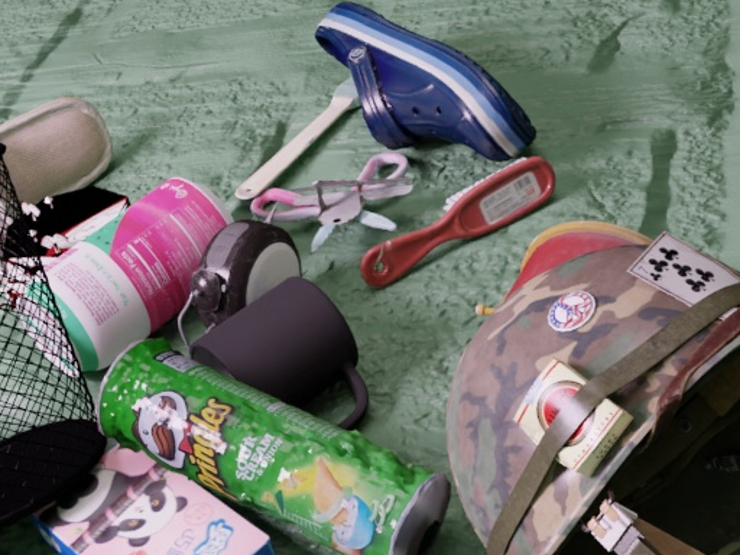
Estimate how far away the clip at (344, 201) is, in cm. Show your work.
Edges: (276, 217), (412, 184)
Actual size parallel to the image plane ≈ 10.9 cm
Size in the image = √((412 - 276)² + (217 - 184)²) = 140 px
Focal length ≈ 1330 px
Depth = focal length × actual size / size in the image = 1330 × 10.9 / 140 = 103.5 cm
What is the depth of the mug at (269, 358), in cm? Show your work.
Edges: (194, 340), (363, 418)
Actual size parallel to the image plane ≈ 12.6 cm
Size in the image = √((363 - 194)² + (418 - 340)²) = 186 px
Depth = focal length × actual size / size in the image = 1330 × 12.6 / 186 = 90.1 cm
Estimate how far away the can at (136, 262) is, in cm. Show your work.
Edges: (60, 313), (231, 218)
Actual size parallel to the image plane ≈ 14.9 cm
Size in the image = √((231 - 60)² + (313 - 218)²) = 196 px
Depth = focal length × actual size / size in the image = 1330 × 14.9 / 196 = 101.1 cm
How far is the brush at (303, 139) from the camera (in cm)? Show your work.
Edges: (242, 200), (355, 86)
Actual size parallel to the image plane ≈ 14.2 cm
Size in the image = √((355 - 242)² + (200 - 86)²) = 161 px
Depth = focal length × actual size / size in the image = 1330 × 14.2 / 161 = 117.3 cm
